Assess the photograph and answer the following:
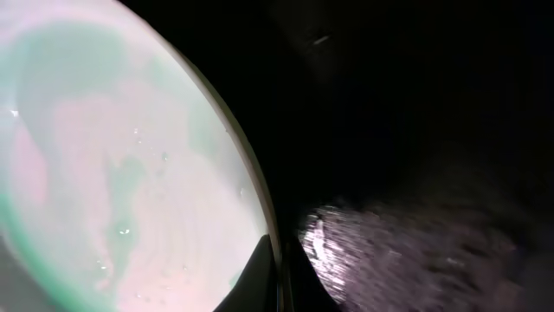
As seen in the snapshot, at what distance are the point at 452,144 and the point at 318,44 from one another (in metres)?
0.055

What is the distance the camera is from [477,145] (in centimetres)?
8.9

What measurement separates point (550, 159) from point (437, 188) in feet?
0.103

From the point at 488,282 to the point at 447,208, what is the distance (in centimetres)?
3.4

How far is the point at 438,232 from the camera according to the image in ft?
0.335

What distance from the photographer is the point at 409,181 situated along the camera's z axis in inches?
3.90

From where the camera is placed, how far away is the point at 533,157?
0.086 m

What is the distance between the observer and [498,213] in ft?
0.309

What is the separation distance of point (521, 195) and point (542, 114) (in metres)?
0.026

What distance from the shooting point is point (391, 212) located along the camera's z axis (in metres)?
0.105

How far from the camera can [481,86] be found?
8.4 cm

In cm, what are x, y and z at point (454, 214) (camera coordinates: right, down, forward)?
(6.3, 2.1, 9.8)

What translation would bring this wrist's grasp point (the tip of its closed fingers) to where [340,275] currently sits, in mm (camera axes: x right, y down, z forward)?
(29, 17, 27)

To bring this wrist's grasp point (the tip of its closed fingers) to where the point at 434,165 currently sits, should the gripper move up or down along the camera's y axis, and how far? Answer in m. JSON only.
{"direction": "up", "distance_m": 0.031}

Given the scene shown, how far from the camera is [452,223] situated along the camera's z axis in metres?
0.100

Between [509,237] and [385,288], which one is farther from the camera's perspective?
[385,288]

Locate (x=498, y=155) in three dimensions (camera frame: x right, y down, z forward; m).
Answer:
(0.071, 0.000, 0.088)

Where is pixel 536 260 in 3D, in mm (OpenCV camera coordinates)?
(90, 36, 95)

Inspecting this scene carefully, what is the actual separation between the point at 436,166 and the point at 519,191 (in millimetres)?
26

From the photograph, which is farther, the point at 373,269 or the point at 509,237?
the point at 373,269

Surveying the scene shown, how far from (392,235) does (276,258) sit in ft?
0.162

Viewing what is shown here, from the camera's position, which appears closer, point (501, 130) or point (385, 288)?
point (501, 130)

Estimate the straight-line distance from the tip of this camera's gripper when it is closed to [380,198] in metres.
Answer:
0.045

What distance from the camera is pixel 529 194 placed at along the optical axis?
0.089 metres
